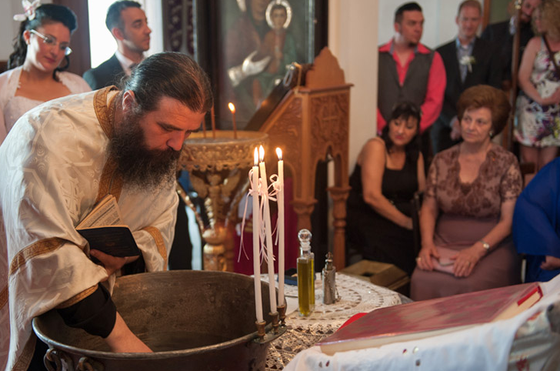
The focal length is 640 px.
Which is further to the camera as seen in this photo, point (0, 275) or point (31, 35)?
point (31, 35)

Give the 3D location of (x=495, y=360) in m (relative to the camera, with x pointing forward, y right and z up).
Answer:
(1.08, 0.36, -0.29)

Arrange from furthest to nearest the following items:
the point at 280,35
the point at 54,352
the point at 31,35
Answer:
1. the point at 280,35
2. the point at 31,35
3. the point at 54,352

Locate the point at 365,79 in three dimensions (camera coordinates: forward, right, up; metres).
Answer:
(5.05, 0.67, 0.83)

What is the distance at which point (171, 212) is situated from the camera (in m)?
2.06

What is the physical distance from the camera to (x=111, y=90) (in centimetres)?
192

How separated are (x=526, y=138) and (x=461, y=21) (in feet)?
4.10

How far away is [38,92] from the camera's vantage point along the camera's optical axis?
3.09m

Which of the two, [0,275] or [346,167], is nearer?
[0,275]

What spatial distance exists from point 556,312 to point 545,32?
4.99 m

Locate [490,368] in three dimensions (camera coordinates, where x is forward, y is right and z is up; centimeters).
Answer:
(109, 36, -31)

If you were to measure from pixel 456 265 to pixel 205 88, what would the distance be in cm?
228

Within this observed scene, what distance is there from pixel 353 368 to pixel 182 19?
16.1ft

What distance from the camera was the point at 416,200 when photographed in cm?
391

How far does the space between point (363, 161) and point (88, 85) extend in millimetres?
1948

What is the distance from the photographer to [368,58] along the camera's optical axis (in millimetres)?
5039

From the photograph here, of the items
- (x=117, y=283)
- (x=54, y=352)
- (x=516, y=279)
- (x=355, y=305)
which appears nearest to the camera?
(x=54, y=352)

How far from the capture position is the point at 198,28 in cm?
579

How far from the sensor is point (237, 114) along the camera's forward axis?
19.6ft

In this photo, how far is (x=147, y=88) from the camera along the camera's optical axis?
1.72 m

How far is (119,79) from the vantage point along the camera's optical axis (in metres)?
2.02

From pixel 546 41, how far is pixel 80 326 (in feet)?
16.6

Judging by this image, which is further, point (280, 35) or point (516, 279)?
point (280, 35)
